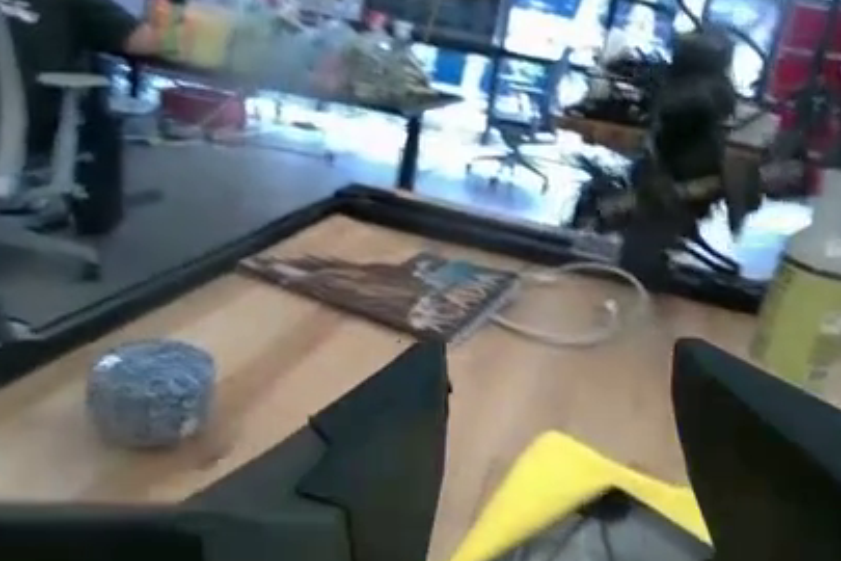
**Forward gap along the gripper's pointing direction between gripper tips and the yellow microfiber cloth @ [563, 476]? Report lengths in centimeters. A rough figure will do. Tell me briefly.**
Estimated 21 cm.

